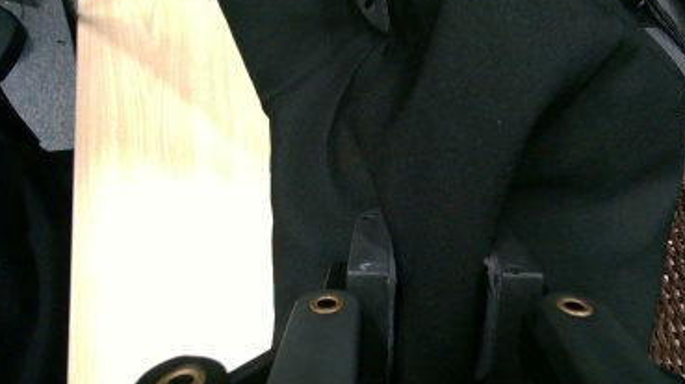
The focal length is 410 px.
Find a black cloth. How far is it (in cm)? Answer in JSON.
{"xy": [474, 112], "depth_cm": 7.9}
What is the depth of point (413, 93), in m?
0.083
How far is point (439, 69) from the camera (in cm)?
8.0
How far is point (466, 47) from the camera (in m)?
0.078
